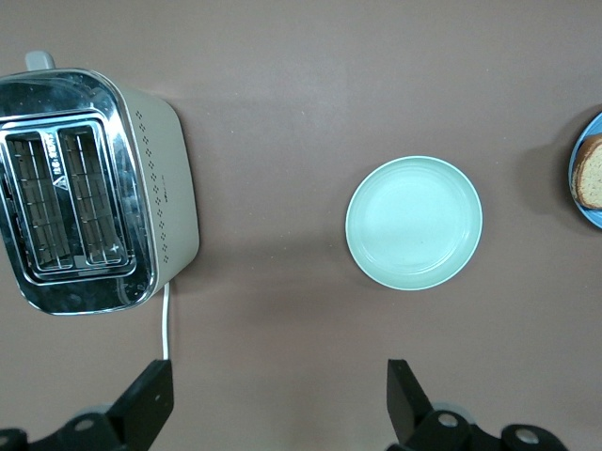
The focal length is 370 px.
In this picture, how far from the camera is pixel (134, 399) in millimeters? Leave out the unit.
118

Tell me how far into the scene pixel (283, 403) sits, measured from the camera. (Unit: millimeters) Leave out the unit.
609

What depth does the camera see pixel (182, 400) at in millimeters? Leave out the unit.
609

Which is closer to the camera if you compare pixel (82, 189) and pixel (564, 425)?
pixel (82, 189)

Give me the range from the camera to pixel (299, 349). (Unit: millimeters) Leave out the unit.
590

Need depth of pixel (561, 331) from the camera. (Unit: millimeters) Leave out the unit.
581

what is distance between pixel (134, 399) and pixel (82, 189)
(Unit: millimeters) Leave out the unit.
332

